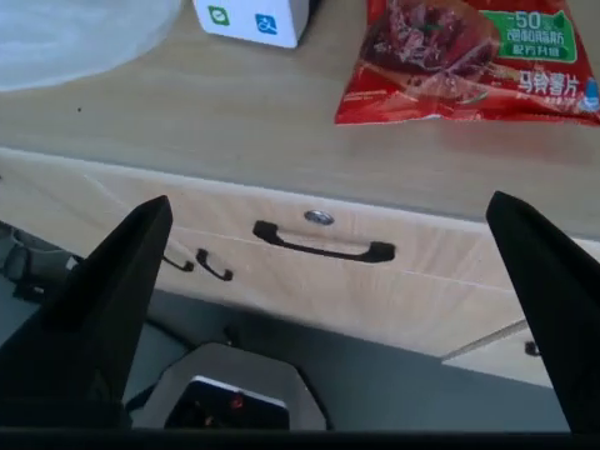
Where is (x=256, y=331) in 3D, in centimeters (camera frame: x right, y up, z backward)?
(-11.9, -29.7, -113.9)

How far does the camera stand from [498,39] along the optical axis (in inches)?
9.98

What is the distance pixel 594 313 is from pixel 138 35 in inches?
15.11

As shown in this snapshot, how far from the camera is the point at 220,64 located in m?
0.333

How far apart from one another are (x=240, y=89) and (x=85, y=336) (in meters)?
0.277

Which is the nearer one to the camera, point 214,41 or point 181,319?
point 214,41

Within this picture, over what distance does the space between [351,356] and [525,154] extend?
89.3 cm

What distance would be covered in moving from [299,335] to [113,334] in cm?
106.8

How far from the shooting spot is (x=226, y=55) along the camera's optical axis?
0.335m

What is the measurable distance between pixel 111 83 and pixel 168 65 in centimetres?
5.0

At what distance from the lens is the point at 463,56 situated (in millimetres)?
253

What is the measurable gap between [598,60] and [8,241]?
1622 mm

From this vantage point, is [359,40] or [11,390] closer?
[11,390]

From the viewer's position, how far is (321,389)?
1.063 meters

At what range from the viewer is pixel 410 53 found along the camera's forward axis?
26.0cm

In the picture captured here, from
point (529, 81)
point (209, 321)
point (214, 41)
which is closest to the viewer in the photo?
point (529, 81)

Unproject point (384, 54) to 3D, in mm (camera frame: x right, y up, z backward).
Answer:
(55, 112, -264)

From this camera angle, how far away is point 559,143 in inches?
10.90

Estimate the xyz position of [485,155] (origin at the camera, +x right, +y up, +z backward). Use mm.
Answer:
(128, 48, -278)

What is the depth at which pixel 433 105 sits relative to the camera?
0.262 metres

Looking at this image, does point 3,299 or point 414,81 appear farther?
point 3,299

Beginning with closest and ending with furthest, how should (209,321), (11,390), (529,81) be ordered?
(11,390) < (529,81) < (209,321)

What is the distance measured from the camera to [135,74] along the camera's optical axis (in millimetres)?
342
